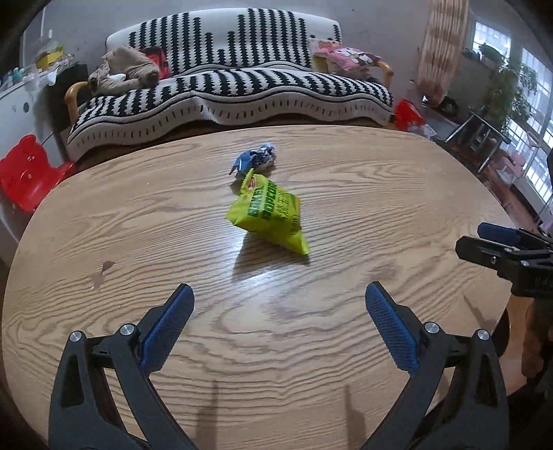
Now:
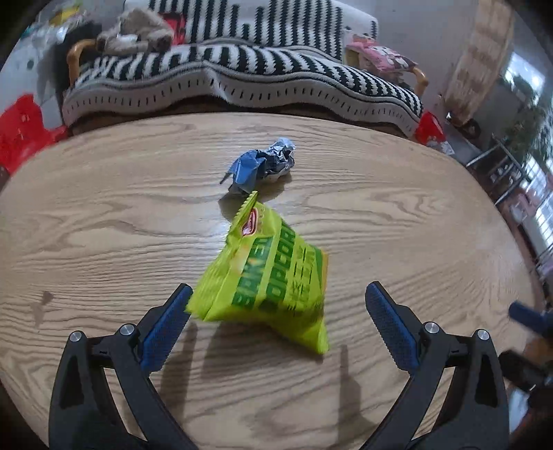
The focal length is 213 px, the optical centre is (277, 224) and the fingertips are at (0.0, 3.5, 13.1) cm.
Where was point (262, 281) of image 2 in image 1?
[261, 203]
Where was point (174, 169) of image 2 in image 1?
[192, 173]
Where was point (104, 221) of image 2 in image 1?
[150, 209]
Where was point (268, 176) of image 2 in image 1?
[259, 166]
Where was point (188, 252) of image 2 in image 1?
[216, 215]
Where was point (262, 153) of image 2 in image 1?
[253, 152]
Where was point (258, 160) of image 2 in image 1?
[251, 155]
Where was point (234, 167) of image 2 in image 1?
[237, 162]
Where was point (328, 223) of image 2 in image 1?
[303, 189]
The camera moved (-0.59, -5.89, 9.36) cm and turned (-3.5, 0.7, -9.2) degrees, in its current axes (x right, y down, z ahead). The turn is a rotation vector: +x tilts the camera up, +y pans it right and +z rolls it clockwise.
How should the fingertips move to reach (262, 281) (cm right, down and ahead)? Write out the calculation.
Same point in image 1: (261, 203)
Lens distortion: small
With the camera's turn undone = (261, 203) rotated by (3.5, -0.7, 9.2) degrees = (263, 187)
Parallax in y = 187 - 281 = -94 px
Pixels from centre = 187 - 224 = -37 px
Depth = (focal length · move down - pixels from centre · move ahead) / parallax = (213 · (-5.89) - (-37) · 9.36) / (-94) = (-1254.57 - (-346.32)) / (-94) = -908.25 / (-94) = 9.7 cm
Right of the camera = (x - centre x) · depth / focal length = (262 - 277) · 9.7 / 213 = -0.7 cm
Down from the camera = (y - centre y) · depth / focal length = (281 - 224) · 9.7 / 213 = 2.6 cm
From the fingertips = (right, down, depth) - fingertips = (-0.7, 2.6, 9.7) - (0.0, 3.5, 13.1) = (-0.7, -0.9, -3.4) cm
Between the fingers? maybe
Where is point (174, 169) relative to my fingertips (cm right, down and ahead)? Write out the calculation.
Same point in image 1: (192, 173)
Lens distortion: too large to triangulate
Estimated depth ≈ 20.1 cm
Right of the camera ≈ -10.9 cm
Down from the camera ≈ -5.8 cm
From the fingertips = (right, down, depth) - fingertips = (-10.9, -5.8, 20.1) - (0.0, 3.5, 13.1) = (-10.9, -9.3, 7.0) cm
Between the fingers? no
